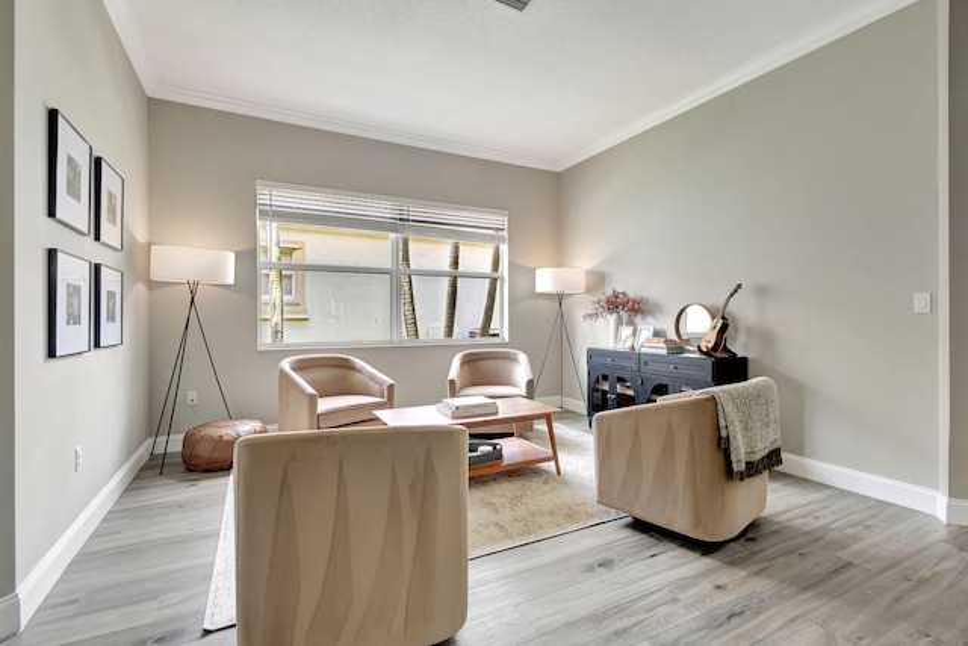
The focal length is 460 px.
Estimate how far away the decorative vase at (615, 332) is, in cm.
442.6
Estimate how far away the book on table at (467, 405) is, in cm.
297.7
